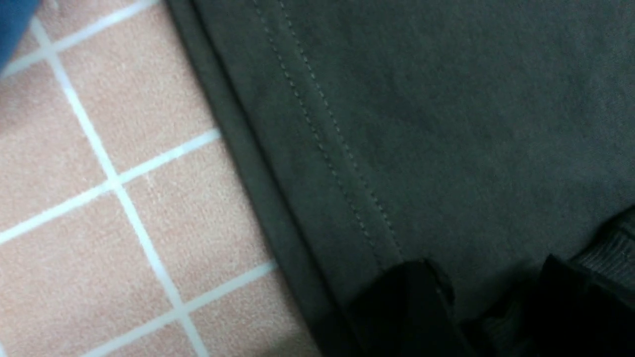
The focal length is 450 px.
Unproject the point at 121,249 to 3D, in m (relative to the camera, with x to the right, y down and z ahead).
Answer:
(-0.053, 0.018, 0.122)

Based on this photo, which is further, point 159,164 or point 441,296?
point 159,164

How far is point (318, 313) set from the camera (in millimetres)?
122

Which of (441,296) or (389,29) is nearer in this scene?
(441,296)

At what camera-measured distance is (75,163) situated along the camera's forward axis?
0.397 ft

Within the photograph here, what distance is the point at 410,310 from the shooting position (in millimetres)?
97

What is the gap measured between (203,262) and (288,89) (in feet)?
0.173

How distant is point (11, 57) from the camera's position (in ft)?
0.391

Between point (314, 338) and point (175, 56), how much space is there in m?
0.085

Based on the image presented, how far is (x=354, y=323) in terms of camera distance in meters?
0.121

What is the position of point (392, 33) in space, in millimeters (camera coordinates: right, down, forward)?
(20, -40, 120)

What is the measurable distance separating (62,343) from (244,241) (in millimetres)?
56

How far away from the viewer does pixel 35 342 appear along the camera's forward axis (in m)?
0.122

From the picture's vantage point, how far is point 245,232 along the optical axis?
123mm

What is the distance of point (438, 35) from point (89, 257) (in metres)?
0.112

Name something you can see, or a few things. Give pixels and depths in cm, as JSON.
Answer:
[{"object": "ribbed cuff", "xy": [610, 248], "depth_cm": 12.0}]

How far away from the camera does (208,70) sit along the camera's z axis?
120 millimetres
